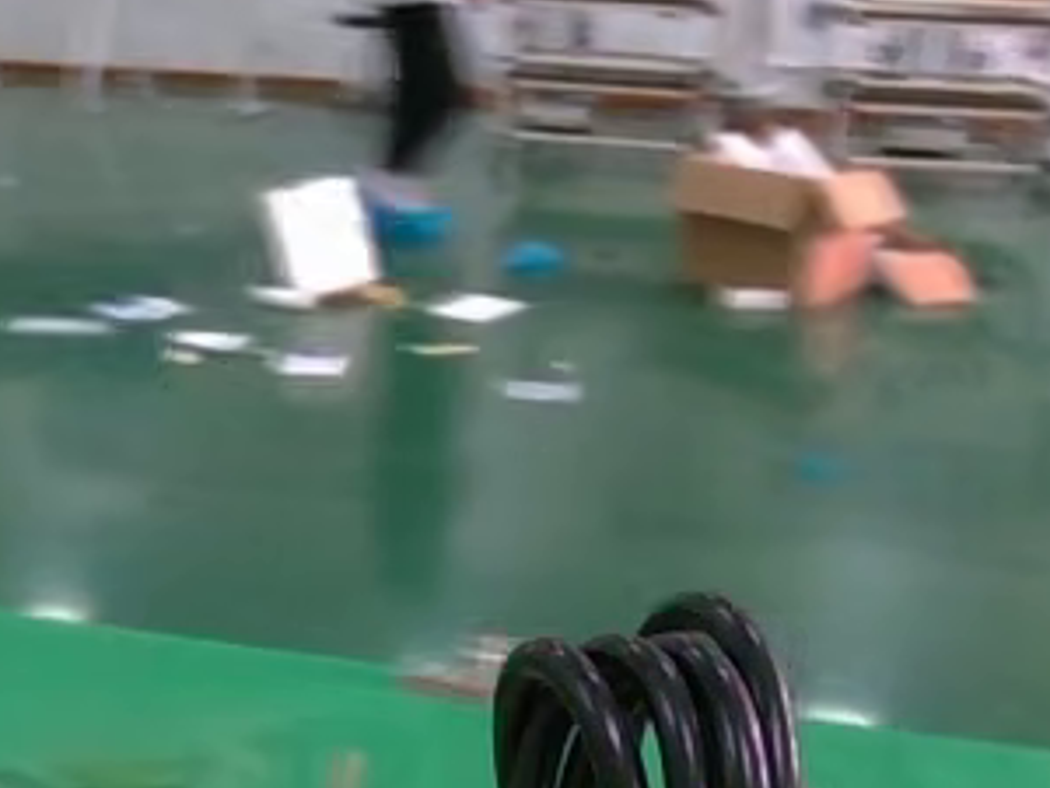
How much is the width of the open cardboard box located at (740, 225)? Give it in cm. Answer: 35.0 cm
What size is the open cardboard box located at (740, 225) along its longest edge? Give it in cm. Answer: 64.4 cm
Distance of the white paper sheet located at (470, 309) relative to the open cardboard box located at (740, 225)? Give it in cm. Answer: 89.2 cm
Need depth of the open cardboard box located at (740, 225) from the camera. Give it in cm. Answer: 433.7 cm
